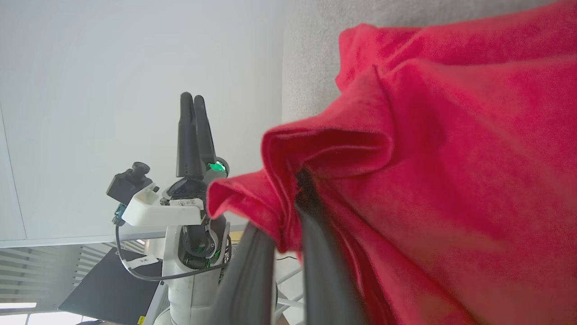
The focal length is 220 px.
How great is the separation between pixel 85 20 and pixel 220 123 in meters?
0.368

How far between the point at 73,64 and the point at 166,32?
0.222m

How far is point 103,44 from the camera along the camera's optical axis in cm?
48.5

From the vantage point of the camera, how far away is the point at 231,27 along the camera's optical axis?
54.4cm

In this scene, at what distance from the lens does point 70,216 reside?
1.900ft

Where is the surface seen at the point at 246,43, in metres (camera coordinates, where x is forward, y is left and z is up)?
(0.562, 0.106, 0.302)

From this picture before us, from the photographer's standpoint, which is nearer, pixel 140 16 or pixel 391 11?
pixel 391 11

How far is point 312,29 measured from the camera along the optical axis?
0.951 ft

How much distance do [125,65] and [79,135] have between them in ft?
0.687

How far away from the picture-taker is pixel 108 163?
56.1cm

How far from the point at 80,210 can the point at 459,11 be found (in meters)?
0.831

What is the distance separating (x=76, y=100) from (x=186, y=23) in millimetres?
319

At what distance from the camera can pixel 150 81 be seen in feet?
1.733

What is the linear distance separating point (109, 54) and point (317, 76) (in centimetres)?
51.6

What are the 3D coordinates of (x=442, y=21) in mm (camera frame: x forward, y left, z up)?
(111, -81, 72)

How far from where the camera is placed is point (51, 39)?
0.455 meters

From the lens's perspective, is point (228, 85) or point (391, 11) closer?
point (391, 11)

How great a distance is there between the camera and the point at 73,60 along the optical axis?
479 mm

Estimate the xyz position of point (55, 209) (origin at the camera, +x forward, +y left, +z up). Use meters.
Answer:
(0.569, 0.633, -0.134)

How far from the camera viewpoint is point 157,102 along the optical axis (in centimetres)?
54.4
